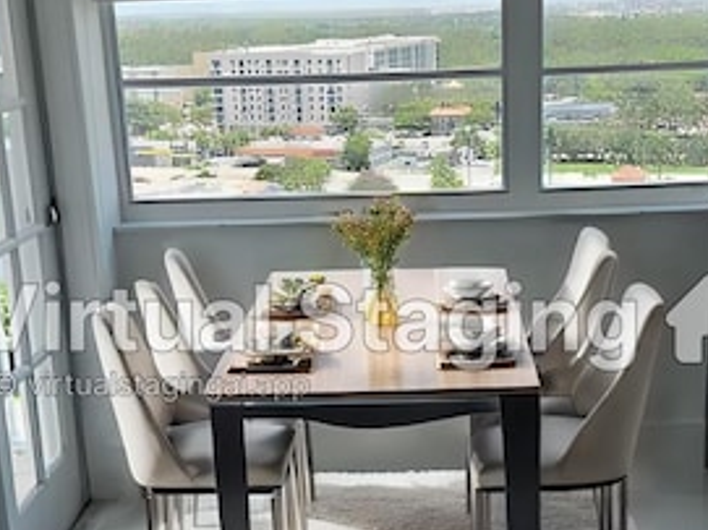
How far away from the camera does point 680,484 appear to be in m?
4.32

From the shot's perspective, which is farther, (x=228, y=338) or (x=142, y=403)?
(x=228, y=338)

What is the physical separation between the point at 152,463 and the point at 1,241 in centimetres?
87

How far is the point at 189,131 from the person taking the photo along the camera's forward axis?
4662mm

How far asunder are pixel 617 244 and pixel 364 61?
3.86 feet

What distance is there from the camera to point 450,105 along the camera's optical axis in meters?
4.59

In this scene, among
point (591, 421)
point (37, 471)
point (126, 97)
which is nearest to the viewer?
point (591, 421)

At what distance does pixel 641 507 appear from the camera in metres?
4.12

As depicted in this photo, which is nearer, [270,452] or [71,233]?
[270,452]

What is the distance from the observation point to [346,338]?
359 centimetres

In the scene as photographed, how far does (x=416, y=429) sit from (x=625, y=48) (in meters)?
1.65

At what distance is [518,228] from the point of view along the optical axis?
455 centimetres

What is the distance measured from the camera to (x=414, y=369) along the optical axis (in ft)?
10.6

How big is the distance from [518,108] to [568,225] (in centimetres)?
48

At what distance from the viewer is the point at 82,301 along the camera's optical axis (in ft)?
14.2

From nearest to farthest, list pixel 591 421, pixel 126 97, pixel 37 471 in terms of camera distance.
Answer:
pixel 591 421 < pixel 37 471 < pixel 126 97

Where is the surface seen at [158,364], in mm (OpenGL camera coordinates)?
(-645, -330, -3981)

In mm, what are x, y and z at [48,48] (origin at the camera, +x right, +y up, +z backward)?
(-1026, 725, -4130)

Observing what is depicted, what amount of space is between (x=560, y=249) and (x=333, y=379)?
65.4 inches

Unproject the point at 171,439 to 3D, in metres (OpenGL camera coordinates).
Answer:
(-0.55, -0.52, -3.59)

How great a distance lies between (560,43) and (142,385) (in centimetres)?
210

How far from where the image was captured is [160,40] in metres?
4.57
